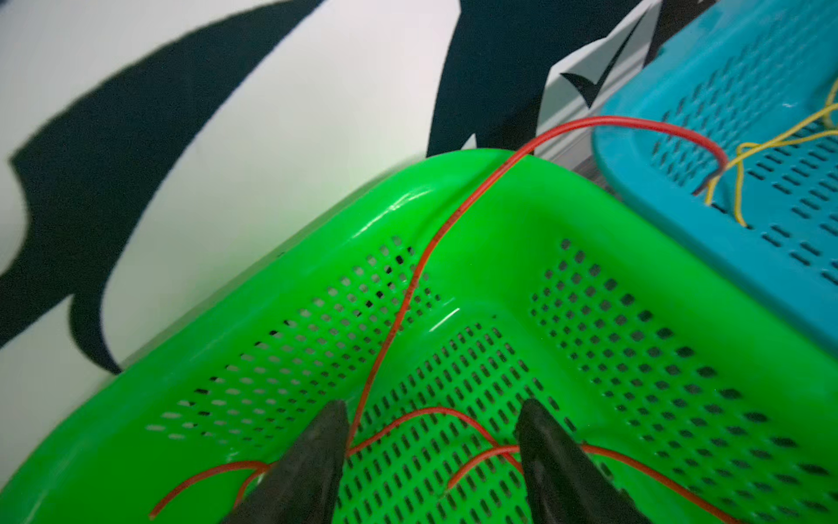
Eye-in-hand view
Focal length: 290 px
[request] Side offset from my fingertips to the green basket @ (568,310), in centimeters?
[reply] 6.6 cm right
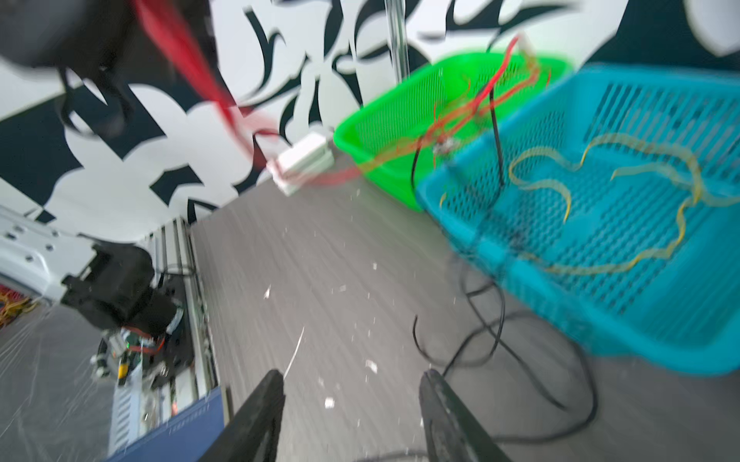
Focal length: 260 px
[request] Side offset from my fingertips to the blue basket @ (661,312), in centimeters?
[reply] 29.4 cm right
